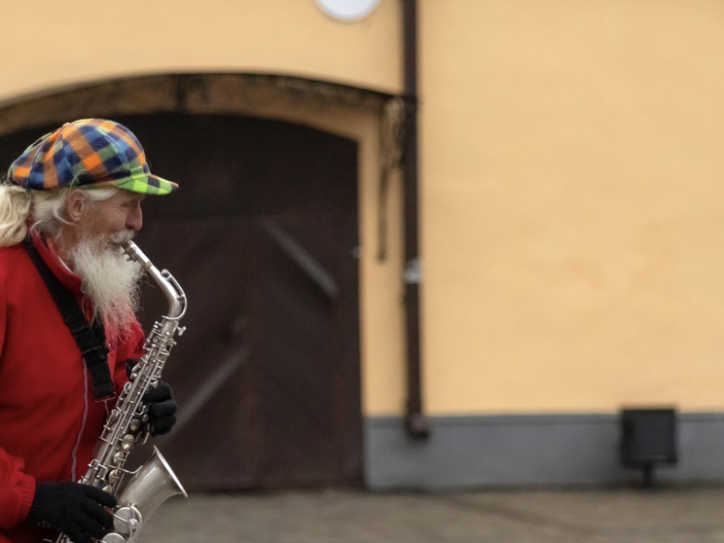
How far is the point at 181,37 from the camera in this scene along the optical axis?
14389mm

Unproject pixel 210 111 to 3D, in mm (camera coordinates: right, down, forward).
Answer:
(-1125, -1191, 14440)

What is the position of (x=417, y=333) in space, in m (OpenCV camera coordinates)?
(0.42, 0.47, 14.68)

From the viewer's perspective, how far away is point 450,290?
14.9 meters

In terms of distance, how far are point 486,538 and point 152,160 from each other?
4.07 m

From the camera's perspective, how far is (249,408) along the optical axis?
1467cm

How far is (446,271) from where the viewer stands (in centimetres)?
1484

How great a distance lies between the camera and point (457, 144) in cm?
1484

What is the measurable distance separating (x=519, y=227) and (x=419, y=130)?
1073mm

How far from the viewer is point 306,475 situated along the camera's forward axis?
1478 cm

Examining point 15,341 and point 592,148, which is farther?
point 592,148

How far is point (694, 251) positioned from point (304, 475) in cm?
350

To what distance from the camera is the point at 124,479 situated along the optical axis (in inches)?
174

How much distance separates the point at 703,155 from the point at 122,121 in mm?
4519

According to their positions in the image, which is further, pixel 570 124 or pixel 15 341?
pixel 570 124

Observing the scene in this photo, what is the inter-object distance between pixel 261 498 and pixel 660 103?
4.33m

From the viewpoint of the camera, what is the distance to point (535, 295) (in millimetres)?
15001

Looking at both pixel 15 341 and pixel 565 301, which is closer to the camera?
pixel 15 341

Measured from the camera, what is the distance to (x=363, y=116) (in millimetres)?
14772

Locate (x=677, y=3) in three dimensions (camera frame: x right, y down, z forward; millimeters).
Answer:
(2441, -2075, 15229)

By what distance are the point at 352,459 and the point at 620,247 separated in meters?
2.64
